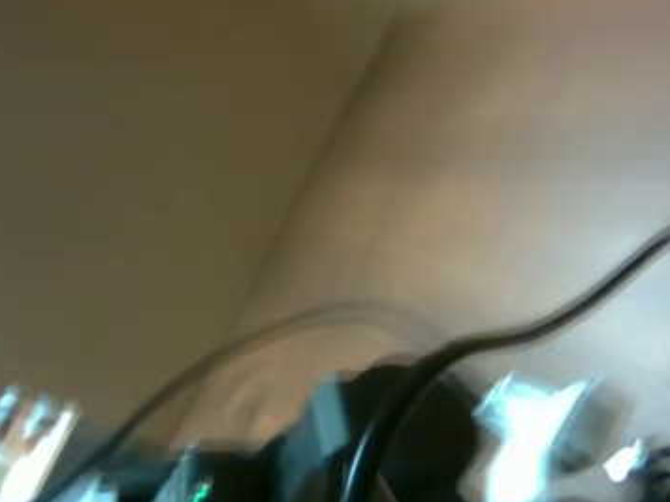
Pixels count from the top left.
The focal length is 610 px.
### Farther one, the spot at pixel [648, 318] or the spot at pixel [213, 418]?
The spot at pixel [213, 418].

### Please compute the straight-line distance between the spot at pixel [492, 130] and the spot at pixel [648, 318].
29.2 centimeters.

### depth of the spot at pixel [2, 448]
190.4 centimeters.

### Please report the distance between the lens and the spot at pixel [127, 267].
84.9 centimeters.

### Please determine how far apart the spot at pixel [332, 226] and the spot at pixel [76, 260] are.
34.6 centimeters.

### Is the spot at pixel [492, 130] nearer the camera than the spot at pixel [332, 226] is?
Yes.

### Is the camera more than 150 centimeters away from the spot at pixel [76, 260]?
No.

